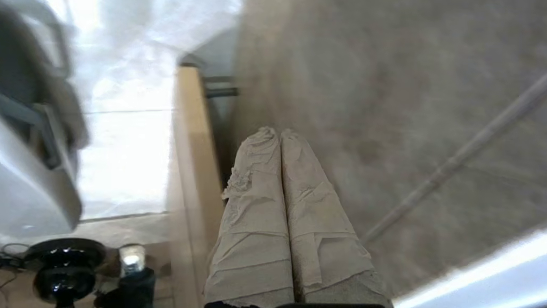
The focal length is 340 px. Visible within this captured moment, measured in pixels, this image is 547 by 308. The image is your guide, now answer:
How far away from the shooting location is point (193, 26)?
26.09 inches

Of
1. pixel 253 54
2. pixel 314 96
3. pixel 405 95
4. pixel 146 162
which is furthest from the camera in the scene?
pixel 146 162

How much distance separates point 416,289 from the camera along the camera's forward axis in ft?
0.900

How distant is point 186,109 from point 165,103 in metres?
0.161

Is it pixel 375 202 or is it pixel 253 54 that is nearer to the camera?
pixel 375 202

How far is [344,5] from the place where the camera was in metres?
0.348

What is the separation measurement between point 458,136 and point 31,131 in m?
0.565

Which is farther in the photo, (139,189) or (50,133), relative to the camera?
(139,189)

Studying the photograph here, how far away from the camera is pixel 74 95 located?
688mm

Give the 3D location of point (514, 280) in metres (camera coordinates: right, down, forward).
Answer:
(0.142, 0.075, 0.209)

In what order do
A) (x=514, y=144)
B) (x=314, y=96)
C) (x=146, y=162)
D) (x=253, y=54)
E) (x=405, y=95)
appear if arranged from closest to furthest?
(x=514, y=144) → (x=405, y=95) → (x=314, y=96) → (x=253, y=54) → (x=146, y=162)

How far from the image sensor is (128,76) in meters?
0.695

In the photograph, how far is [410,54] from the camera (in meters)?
0.268

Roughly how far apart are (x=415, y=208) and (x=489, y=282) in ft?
0.223

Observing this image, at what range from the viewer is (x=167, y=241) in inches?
48.01

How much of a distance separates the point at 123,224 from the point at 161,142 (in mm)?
390

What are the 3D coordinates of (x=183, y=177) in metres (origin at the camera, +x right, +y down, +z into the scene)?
(-0.179, 0.047, 0.673)

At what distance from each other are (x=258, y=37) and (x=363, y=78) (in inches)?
12.28

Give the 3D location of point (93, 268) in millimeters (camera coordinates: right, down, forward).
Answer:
(-595, 381, 1082)

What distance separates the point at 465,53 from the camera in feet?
0.740

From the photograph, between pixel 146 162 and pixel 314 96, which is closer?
pixel 314 96

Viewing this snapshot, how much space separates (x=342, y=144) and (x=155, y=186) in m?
0.756

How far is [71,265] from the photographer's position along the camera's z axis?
1017 mm
